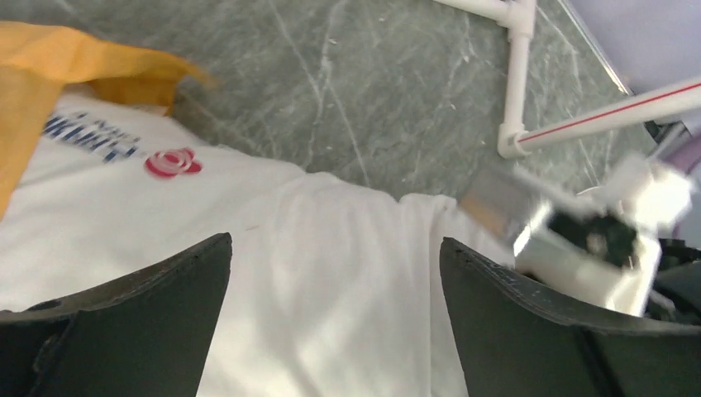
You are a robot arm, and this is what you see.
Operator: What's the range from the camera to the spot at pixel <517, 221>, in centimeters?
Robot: Around 12.4 centimeters.
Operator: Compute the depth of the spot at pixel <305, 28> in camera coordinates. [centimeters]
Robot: I'd estimate 45.5 centimeters.
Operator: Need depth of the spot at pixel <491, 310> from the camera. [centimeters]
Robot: It's about 9.5 centimeters away.
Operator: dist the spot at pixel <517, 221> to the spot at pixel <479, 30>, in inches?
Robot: It comes to 19.2 inches.
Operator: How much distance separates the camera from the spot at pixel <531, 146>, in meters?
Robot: Maybe 0.459 meters.
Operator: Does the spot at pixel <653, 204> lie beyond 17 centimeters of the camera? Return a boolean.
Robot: false
